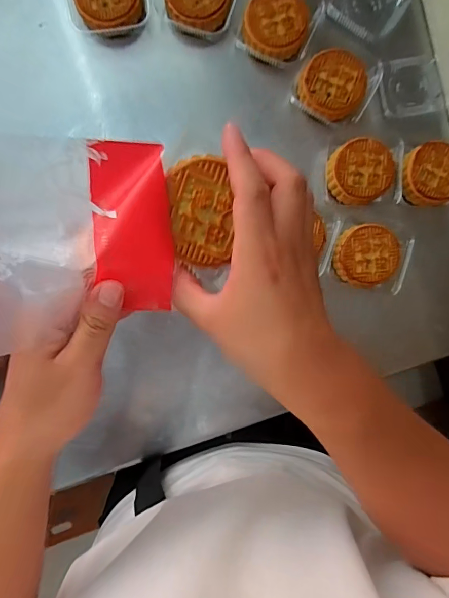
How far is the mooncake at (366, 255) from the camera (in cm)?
44.5
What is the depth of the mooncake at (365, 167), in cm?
43.6
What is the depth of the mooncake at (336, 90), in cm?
43.3
